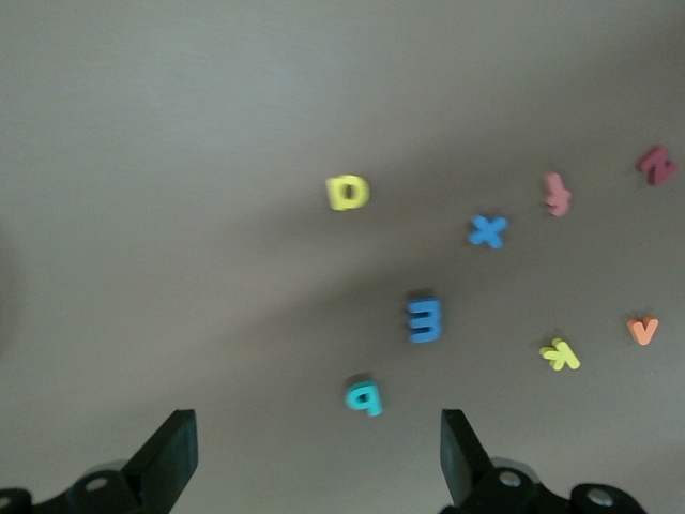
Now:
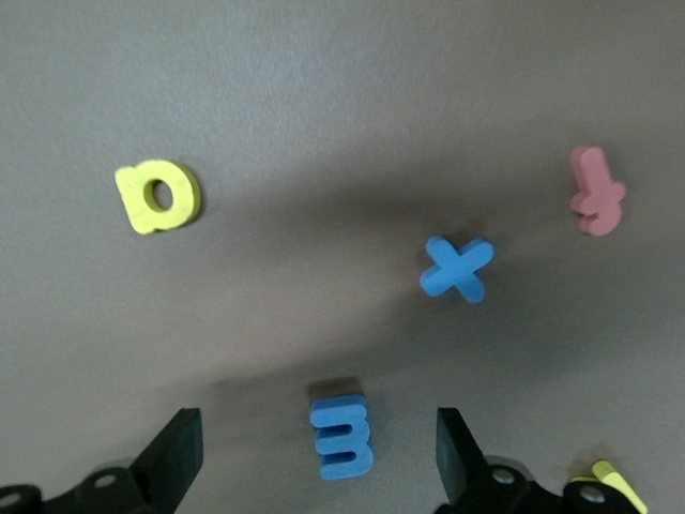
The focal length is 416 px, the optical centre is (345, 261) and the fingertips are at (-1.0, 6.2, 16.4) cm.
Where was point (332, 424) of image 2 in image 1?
[419, 311]
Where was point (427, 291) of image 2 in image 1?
[472, 241]
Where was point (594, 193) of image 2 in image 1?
[555, 195]
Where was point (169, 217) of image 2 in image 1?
[353, 203]
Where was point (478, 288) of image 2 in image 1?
[498, 241]
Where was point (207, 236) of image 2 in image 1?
[369, 210]
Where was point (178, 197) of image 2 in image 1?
[357, 194]
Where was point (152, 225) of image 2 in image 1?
[341, 206]
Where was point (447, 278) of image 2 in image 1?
[482, 236]
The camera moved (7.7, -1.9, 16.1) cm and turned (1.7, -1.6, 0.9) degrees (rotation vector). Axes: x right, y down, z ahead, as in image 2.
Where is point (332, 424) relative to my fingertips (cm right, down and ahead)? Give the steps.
In image 1: (419, 311)
Lens distortion: small
Corrected for the turn = (419, 311) rotated by (-1.7, 1.6, -0.9) degrees = (432, 323)
Shift in y = 323 − 424 = -101 px
Pixels from centre = 323 − 261 = 62 px
Depth = (focal length × move down − pixels from centre × move ahead) ÷ shift = (416 × (-1.9) − 62 × 16.1) ÷ (-101) = (-790.4 − 998.2) ÷ (-101) = -1788.6 ÷ (-101) = 17.7 cm
Right of the camera = (x − centre x) × depth ÷ focal length = (332 − 345) × 17.7 ÷ 416 = -0.6 cm
Down from the camera = (y − centre y) × depth ÷ focal length = (424 − 261) × 17.7 ÷ 416 = 6.9 cm
Offset = (right, down, depth) − fingertips = (-0.6, 6.9, 17.7) − (-1.0, 6.2, 16.4) = (0.4, 0.7, 1.3) cm
Between the fingers? maybe
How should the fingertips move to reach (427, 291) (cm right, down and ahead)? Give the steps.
In image 1: (472, 241)
Lens distortion: small
Corrected for the turn = (472, 241) rotated by (-1.7, 1.6, -0.9) degrees = (484, 251)
Shift in x = 484 − 427 = 57 px
Pixels from centre = 484 − 345 = 139 px
Depth = (focal length × move right − pixels from centre × move ahead) ÷ shift = (416 × 7.7 − 139 × 16.1) ÷ 57 = (3203.2 − 2237.9) ÷ 57 = 965.3 ÷ 57 = 16.9 cm
Right of the camera = (x − centre x) × depth ÷ focal length = (427 − 345) × 16.9 ÷ 416 = 3.3 cm
Down from the camera = (y − centre y) × depth ÷ focal length = (291 − 261) × 16.9 ÷ 416 = 1.2 cm
Offset = (right, down, depth) − fingertips = (3.3, 1.2, 16.9) − (-1.0, 6.2, 16.4) = (4.3, -5.0, 0.5) cm
Between the fingers? no
